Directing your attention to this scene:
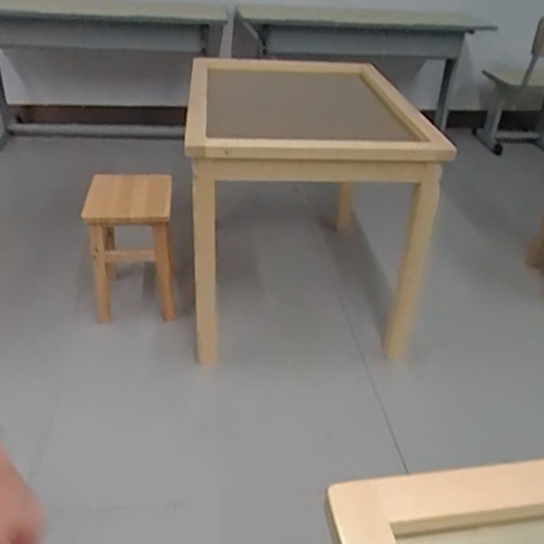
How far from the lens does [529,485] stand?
0.50 meters

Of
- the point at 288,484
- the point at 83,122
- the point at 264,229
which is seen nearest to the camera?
the point at 288,484

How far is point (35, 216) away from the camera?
7.377 feet

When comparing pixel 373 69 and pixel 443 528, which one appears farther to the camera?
pixel 373 69

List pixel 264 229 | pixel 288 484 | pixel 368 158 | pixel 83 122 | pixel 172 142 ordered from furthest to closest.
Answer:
pixel 83 122, pixel 172 142, pixel 264 229, pixel 288 484, pixel 368 158

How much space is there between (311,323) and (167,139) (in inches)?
47.90

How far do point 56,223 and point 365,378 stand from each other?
138.5 centimetres

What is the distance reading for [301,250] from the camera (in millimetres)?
1989

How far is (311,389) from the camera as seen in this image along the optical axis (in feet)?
4.95

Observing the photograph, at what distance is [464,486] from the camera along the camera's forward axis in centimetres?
49.5

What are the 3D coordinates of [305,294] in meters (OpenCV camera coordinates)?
(0.108, 0.073, 1.825)

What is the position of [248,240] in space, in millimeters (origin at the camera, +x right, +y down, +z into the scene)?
(-82, -106, 1955)

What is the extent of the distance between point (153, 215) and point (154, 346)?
0.39 metres

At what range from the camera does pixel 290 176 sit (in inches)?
47.08

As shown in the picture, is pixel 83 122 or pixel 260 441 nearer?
pixel 260 441

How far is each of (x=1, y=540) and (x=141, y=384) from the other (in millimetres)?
1258

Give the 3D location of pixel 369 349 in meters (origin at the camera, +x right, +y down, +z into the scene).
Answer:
(0.269, 0.214, 1.569)

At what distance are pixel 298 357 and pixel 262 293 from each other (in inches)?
11.65

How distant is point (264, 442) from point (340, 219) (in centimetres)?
90.6

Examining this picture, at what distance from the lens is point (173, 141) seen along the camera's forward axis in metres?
2.47

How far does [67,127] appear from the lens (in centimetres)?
272.6

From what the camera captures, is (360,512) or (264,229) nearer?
(360,512)

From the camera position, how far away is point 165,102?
265.2 cm
